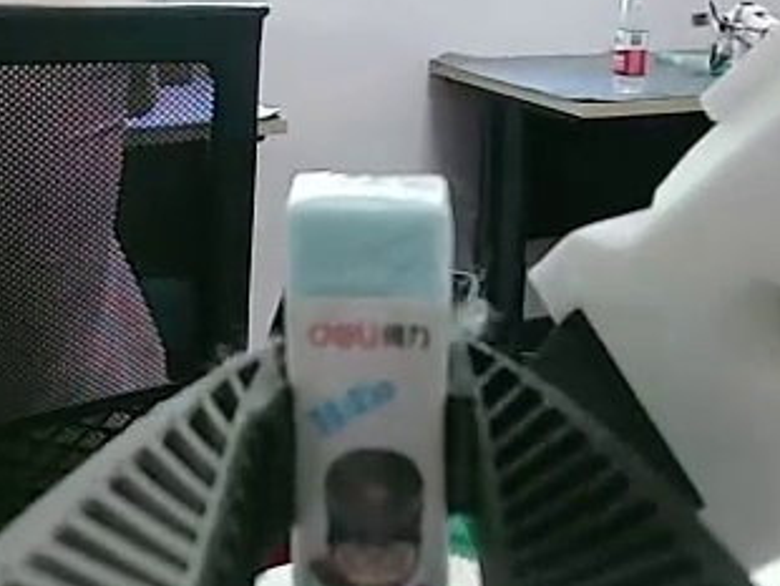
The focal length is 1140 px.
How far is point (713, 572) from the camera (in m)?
0.094
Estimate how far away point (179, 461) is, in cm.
11.0
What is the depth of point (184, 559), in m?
0.096
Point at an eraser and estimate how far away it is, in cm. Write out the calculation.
Position in the image: (368, 295)
Edges: (298, 457), (444, 457)
Apparent span = 444 - 298 = 146 px
Actual span ≈ 1.6 cm
Distance from the camera = focal length · actual span / apparent span = 1140 · 1.6 / 146 = 12.5 cm
